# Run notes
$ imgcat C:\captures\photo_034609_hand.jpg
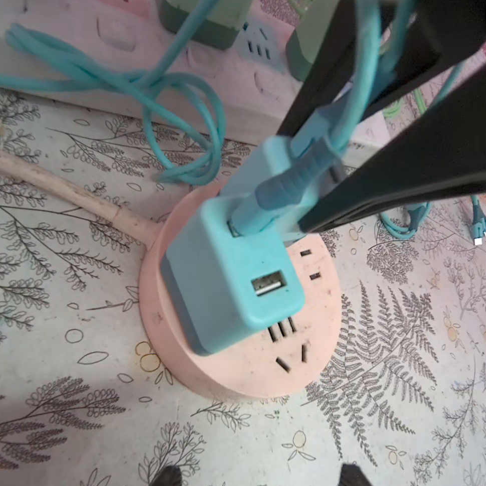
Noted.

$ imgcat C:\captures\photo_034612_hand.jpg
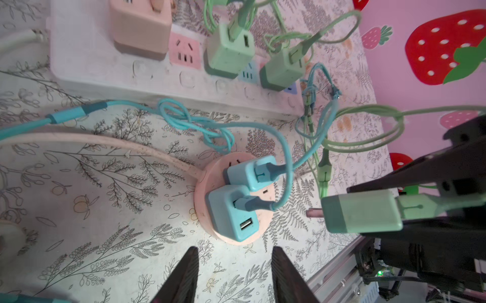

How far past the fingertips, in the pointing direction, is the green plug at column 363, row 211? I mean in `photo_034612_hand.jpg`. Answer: Around 1.2 inches forward.
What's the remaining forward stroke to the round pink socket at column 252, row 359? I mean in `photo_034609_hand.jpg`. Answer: About 2.2 inches.
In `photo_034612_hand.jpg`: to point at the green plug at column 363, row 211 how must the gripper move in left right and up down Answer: 3.6 inches to the right and 0.1 inches up, then it's aligned.
